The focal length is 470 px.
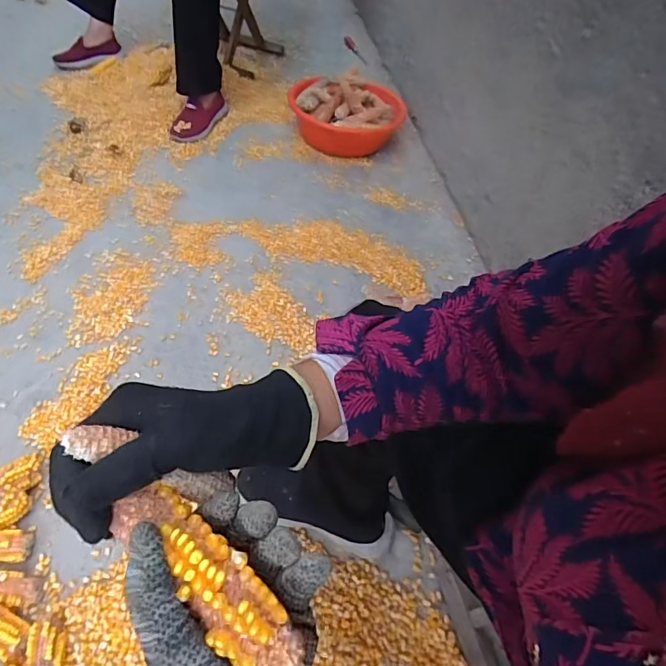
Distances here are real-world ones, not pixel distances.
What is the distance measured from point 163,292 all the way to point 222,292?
5.36 inches

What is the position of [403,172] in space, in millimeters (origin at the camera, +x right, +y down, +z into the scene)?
(220, -514, 1508)

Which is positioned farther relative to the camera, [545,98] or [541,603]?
[545,98]

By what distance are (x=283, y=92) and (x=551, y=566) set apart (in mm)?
2091

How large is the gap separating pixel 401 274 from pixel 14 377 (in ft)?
2.794

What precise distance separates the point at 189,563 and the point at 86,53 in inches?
97.06

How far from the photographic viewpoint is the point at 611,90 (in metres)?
0.780

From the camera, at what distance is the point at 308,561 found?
0.225 metres

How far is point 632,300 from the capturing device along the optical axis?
0.235 metres

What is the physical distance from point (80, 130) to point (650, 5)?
1553mm

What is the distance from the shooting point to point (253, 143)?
153.5cm

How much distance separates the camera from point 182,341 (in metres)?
0.950

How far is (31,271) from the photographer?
41.19 inches

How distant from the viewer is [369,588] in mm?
707

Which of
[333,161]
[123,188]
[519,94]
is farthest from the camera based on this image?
[333,161]

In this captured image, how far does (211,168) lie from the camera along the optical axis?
4.593ft

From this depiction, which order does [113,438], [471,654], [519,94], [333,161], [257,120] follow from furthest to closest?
1. [257,120]
2. [333,161]
3. [519,94]
4. [471,654]
5. [113,438]

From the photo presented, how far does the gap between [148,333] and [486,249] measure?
2.664 feet

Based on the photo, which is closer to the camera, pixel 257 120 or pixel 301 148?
pixel 301 148

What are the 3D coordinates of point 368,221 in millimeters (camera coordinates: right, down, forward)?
(92, -306, 1289)

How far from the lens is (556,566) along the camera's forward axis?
270 mm

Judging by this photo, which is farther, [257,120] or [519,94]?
[257,120]

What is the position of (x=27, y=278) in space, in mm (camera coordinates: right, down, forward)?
(-721, -129, 1035)
